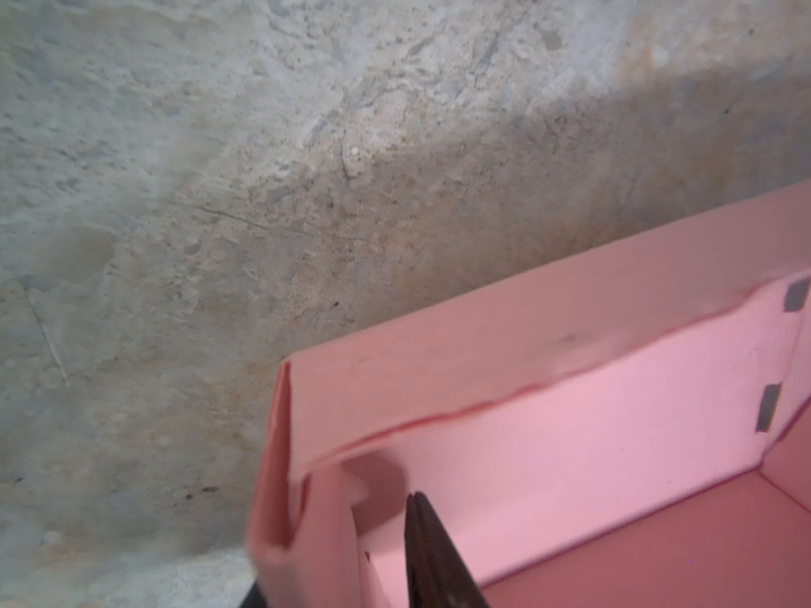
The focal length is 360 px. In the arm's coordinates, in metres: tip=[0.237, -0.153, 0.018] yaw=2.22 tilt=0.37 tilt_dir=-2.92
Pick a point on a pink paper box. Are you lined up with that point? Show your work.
Pink paper box: at (632, 414)
Where the gripper would land: (351, 479)
Offset right in the picture ≈ 0.087 m
Offset up in the picture ≈ 0.017 m
Picture right, in the arm's axes = (cos(yaw), sin(yaw)) = (cos(2.22), sin(2.22)) = (-0.605, 0.797)
Picture up, in the arm's axes = (-sin(yaw), cos(yaw)) = (-0.797, -0.605)
Move = offset right × picture right + offset up × picture up = 0.087 × (-0.605, 0.797) + 0.017 × (-0.797, -0.605) = (-0.066, 0.059) m
New position = tip + move = (0.237, -0.153) + (-0.066, 0.059) = (0.171, -0.094) m
Length of the move = √((-0.066)² + 0.059²) = 0.089 m
Lined up (within 0.02 m)? 0.089 ≥ 0.02, so no
